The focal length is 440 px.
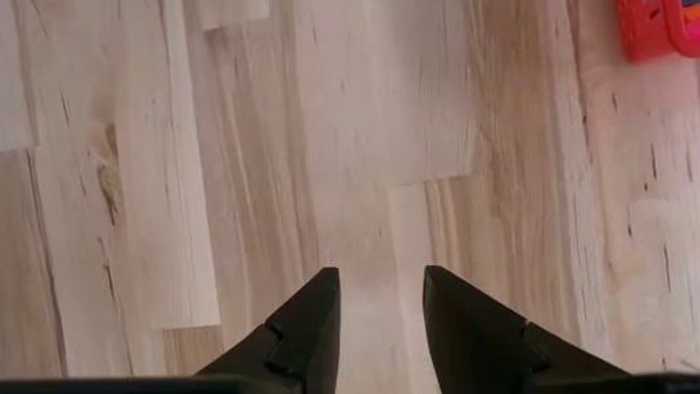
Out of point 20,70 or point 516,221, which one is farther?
point 20,70

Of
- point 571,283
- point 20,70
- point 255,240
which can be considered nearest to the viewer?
point 571,283

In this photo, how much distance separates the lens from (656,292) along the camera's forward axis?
0.606ft

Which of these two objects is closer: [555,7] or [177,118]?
[555,7]

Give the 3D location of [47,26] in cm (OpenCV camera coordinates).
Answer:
(-15.9, -9.0, 22.9)

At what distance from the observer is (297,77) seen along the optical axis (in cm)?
20.9

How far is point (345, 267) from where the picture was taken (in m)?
0.204

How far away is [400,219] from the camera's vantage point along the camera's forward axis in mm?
201

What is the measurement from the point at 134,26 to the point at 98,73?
31 mm

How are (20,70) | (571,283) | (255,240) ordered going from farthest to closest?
(20,70), (255,240), (571,283)

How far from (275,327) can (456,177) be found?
14.2 centimetres

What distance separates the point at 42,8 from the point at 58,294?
0.151 metres

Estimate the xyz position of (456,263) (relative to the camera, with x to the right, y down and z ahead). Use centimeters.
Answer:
(4.8, 3.0, 19.7)

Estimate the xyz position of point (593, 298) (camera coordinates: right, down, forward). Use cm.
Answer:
(10.6, 4.4, 18.8)

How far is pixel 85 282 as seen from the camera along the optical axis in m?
0.223

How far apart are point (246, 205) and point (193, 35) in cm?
8.9

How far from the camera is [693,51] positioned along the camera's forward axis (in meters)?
0.132

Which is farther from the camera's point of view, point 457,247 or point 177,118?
point 177,118

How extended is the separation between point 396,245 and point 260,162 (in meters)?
0.076

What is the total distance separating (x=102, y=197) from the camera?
222 millimetres

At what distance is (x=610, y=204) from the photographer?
0.188 m

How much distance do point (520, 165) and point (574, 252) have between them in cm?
4.4

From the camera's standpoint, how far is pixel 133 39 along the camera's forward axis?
0.222 m
